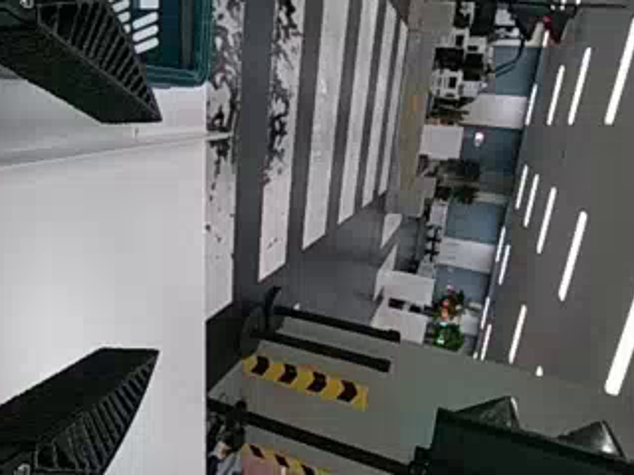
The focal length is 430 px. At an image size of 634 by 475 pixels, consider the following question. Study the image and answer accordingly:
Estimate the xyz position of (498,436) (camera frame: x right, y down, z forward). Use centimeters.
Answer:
(67.6, 74.4, 160.0)

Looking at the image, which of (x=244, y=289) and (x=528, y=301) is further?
(x=528, y=301)

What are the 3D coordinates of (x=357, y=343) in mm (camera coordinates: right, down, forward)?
(300, 788, 3196)

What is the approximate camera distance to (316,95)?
305.9cm

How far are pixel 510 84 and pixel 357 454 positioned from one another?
13897 millimetres

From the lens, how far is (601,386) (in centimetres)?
413.9

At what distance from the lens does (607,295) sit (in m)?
4.43

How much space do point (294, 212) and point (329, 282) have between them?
1.43 m

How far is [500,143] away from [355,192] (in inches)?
414.77

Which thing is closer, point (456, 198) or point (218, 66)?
point (218, 66)

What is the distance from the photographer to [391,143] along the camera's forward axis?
241.67 inches

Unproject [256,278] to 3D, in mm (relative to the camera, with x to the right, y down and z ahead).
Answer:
(-378, 254, 2688)

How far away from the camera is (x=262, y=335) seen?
2.62 metres

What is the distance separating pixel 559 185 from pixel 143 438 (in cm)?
832.4

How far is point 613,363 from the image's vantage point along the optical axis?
12.825 ft

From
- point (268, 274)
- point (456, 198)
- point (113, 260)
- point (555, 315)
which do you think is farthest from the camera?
point (456, 198)

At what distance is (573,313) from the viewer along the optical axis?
17.735 feet

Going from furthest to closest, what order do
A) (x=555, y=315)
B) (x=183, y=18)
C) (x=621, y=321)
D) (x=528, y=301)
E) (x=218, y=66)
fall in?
(x=528, y=301)
(x=555, y=315)
(x=621, y=321)
(x=218, y=66)
(x=183, y=18)

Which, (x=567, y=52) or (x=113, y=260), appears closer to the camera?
(x=113, y=260)

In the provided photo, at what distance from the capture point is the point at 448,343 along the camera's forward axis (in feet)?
34.40

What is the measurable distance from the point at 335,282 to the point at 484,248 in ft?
35.66

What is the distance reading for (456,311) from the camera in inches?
418.25

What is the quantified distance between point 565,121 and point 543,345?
4.25 metres
